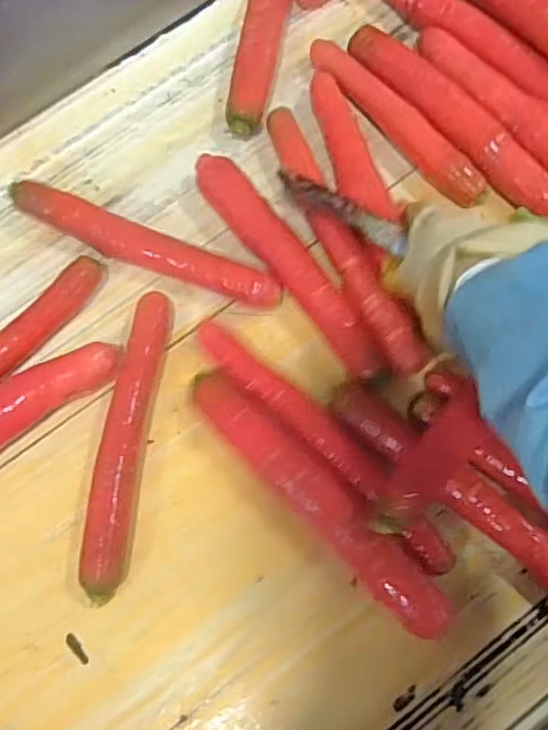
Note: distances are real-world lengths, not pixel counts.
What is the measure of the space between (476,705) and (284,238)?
15.17 inches

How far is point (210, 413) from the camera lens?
0.48m

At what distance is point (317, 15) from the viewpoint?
0.64 m

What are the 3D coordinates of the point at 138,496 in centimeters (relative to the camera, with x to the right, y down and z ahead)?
(-10.8, 10.9, 48.4)

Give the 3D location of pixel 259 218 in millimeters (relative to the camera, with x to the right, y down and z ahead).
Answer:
(-13, -114, 539)

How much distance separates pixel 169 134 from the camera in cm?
60.4

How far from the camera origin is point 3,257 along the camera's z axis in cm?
56.6

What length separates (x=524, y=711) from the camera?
1.351 feet

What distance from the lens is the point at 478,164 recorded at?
1.807 feet

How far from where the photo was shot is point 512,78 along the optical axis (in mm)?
567

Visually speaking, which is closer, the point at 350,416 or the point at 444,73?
the point at 350,416

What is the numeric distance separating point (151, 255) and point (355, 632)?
34.5cm

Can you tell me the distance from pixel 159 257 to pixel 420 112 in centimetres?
25.1

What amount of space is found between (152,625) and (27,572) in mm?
106

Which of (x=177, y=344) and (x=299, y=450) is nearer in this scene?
(x=299, y=450)

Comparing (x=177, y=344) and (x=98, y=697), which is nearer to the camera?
(x=98, y=697)

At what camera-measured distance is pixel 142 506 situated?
48.3cm

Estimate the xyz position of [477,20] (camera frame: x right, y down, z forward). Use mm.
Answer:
(173, -285, 582)

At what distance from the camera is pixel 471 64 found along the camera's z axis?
578 millimetres

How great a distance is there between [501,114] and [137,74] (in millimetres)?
330

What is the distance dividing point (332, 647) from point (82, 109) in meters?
0.52
